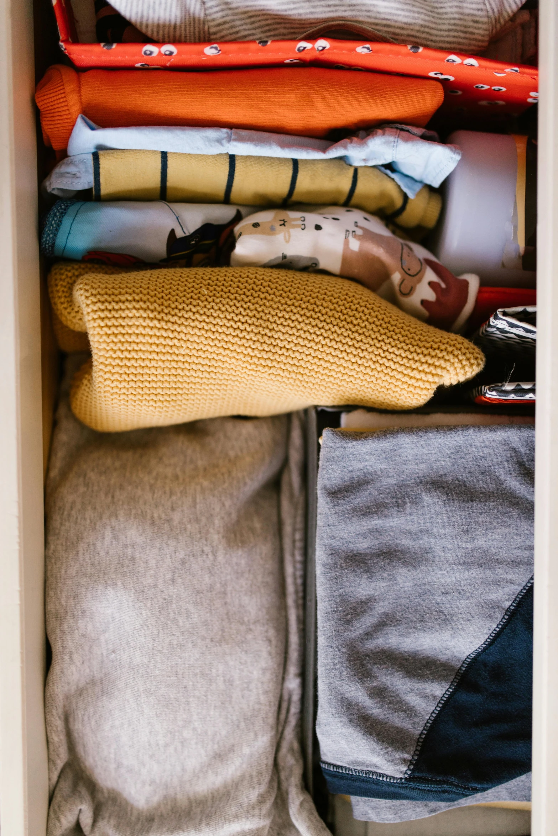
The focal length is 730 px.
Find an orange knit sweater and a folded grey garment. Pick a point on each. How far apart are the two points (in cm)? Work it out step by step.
Orange knit sweater: at (233, 98), depth ≈ 42.5 cm
Folded grey garment: at (423, 612), depth ≈ 44.1 cm
Difference in the image plane ≈ 32.6 cm
Depth difference = 44.1 - 42.5 = 1.6 cm
Total distance = √(difference in the image plane² + depth difference²) = √(32.6² + 1.6²) = 32.6 cm
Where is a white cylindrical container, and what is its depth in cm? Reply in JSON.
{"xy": [489, 211], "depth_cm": 47.4}
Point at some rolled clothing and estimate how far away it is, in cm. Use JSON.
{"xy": [247, 346], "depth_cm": 42.6}
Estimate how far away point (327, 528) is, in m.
0.445
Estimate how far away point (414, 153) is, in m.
0.446
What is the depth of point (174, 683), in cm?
44.7
